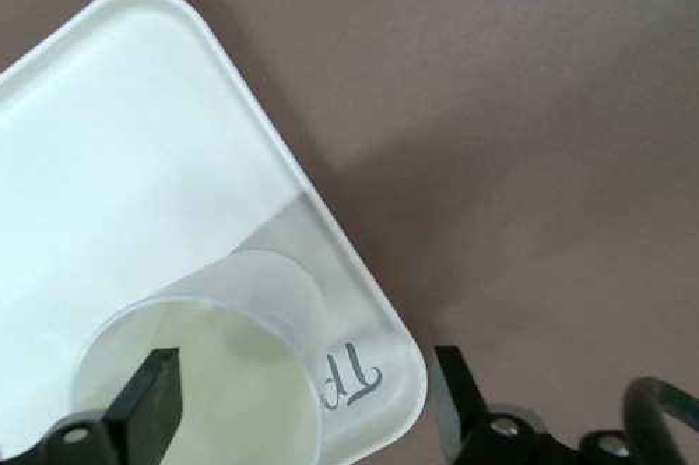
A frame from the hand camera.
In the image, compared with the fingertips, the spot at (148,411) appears lower.
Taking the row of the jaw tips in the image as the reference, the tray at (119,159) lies above it.
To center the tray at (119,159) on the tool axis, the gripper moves 82 millimetres left and 55 millimetres up.
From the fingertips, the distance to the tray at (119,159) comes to 123 millimetres.
